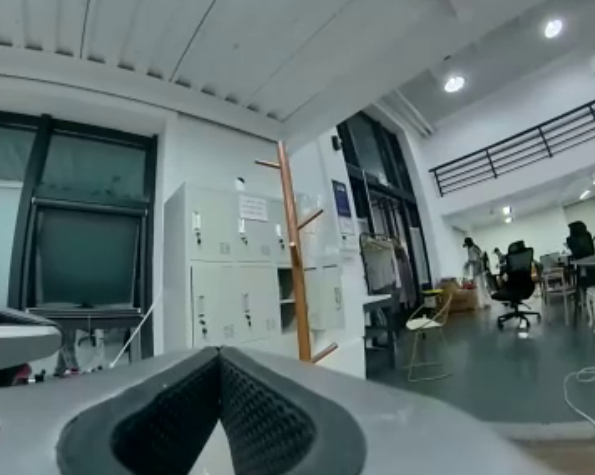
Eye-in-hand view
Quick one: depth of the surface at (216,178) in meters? 1.97 m
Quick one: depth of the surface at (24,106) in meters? 1.00 m
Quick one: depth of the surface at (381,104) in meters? 5.58 m
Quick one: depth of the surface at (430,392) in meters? 1.93 m
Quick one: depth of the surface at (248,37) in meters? 1.48 m
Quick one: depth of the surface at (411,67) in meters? 1.69 m
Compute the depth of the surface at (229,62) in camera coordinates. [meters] 1.67 m
